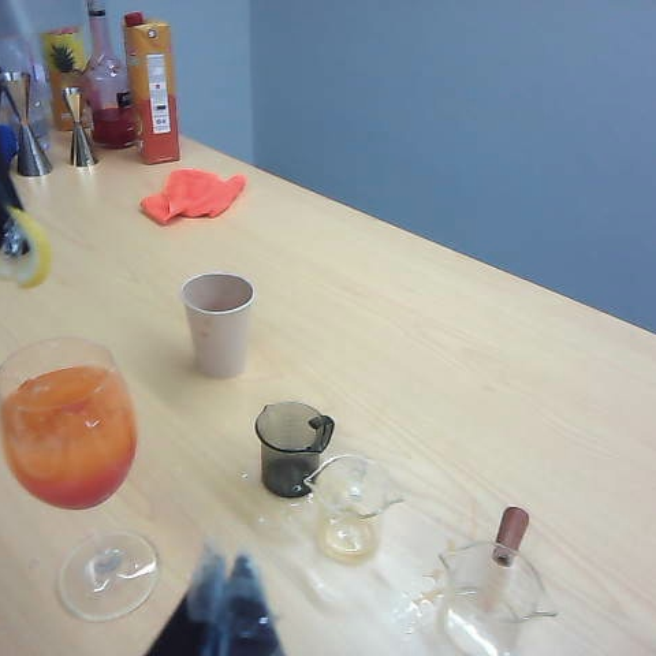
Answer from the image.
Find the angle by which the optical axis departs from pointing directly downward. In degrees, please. 54
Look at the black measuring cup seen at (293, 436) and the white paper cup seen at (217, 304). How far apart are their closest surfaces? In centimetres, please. 10.4
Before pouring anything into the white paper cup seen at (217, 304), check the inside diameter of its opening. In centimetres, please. 6.8
